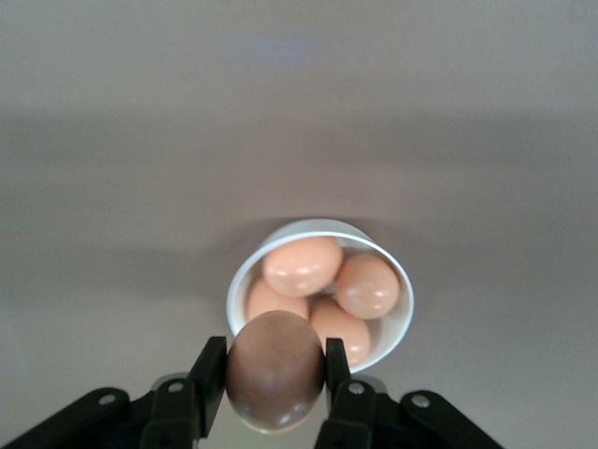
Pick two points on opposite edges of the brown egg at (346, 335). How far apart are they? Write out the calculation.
Real size: about 4.9 cm
Opposite edges: (311, 310), (368, 352)
Size in the image = sqrt((368 - 311)^2 + (352 - 310)^2) = 71 px
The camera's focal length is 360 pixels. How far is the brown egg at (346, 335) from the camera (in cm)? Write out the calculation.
Distance = focal length * real size / size in the image = 360 * 4.9 / 71 = 24.8 cm
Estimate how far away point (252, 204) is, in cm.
25.1
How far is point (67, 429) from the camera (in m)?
0.10
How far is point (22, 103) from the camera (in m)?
0.22
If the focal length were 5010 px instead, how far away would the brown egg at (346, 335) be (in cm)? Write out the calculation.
Distance = focal length * real size / size in the image = 5010 * 4.9 / 71 = 345.8 cm
